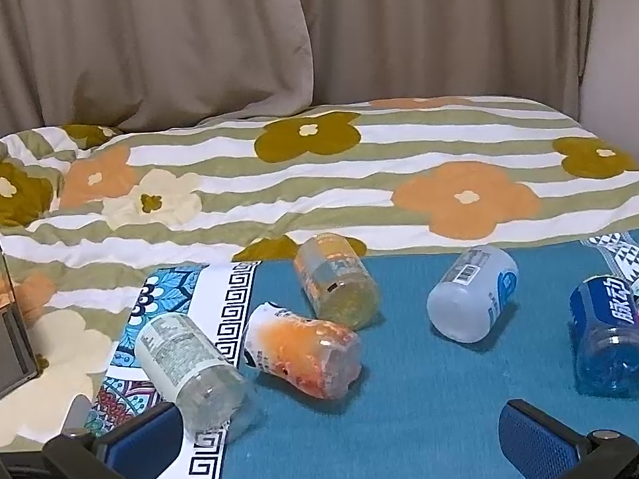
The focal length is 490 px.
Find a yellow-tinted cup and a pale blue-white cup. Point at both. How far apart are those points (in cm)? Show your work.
Yellow-tinted cup: at (338, 279), depth ≈ 42.1 cm
Pale blue-white cup: at (473, 292), depth ≈ 39.5 cm
Difference across the image ≈ 11.2 cm
Depth difference = 42.1 - 39.5 = 2.6 cm
Distance = sqrt(difference across the image^2 + depth difference^2) = sqrt(11.2^2 + 2.6^2) = 11.5 cm
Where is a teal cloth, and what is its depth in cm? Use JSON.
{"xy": [384, 431], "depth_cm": 36.9}
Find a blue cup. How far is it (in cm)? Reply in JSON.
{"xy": [608, 335], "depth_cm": 34.2}
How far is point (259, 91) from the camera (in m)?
1.384
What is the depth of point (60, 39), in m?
1.205
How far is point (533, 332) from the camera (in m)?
0.431
